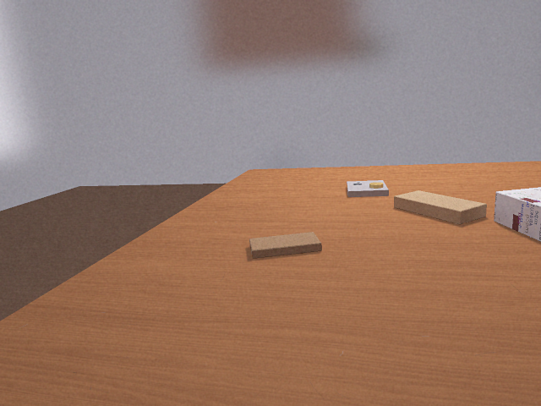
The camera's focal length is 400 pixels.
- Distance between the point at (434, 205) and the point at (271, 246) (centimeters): 24
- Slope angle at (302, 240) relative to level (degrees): 1
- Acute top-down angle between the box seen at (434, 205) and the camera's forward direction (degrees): 28
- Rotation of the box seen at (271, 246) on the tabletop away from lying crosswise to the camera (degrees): 7
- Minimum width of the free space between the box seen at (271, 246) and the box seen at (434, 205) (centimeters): 18
